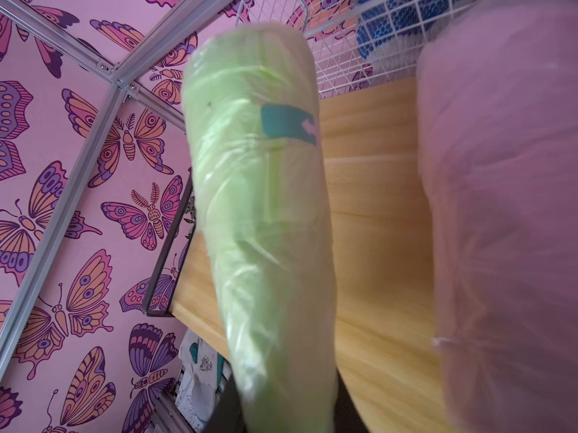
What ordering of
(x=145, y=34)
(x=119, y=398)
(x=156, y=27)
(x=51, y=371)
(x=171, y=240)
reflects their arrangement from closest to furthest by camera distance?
(x=171, y=240), (x=156, y=27), (x=145, y=34), (x=51, y=371), (x=119, y=398)

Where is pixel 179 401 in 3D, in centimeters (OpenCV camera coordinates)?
(-30.7, 48.1, 68.2)

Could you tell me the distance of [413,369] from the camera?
10.8 centimetres

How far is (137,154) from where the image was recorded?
0.63m

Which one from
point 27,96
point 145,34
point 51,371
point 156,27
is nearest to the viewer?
point 156,27

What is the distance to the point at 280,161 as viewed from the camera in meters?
0.07

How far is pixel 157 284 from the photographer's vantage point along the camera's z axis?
24.6cm

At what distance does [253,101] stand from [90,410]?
0.86 m

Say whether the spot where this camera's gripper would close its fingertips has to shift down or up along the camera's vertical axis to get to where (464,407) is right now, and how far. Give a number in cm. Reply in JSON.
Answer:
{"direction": "down", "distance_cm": 1.9}

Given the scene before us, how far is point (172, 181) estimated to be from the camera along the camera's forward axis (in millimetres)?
709

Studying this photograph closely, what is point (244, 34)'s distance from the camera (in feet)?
0.26

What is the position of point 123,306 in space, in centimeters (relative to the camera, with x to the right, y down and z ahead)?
(-43.7, 22.0, 63.5)

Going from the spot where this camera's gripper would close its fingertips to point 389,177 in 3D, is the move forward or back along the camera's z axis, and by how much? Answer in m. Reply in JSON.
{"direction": "forward", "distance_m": 0.043}

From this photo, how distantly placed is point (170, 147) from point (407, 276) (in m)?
0.73

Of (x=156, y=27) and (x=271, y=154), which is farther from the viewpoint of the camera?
(x=156, y=27)

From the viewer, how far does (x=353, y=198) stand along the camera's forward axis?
150mm

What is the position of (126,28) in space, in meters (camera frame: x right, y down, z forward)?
(-0.303, -0.327, 0.441)

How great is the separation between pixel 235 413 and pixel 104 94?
73.3 cm

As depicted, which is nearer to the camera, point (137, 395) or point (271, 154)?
point (271, 154)

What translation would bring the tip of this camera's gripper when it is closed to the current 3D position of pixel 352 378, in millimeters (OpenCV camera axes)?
(32, 25, 26)

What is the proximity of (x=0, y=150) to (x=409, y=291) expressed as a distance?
71.7 cm

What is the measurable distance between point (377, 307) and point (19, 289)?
2.281ft

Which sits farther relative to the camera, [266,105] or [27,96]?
[27,96]

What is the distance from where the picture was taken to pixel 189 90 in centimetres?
8.5

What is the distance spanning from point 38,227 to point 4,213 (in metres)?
0.05

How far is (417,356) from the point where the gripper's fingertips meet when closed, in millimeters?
59

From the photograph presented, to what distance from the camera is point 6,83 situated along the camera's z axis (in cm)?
45.2
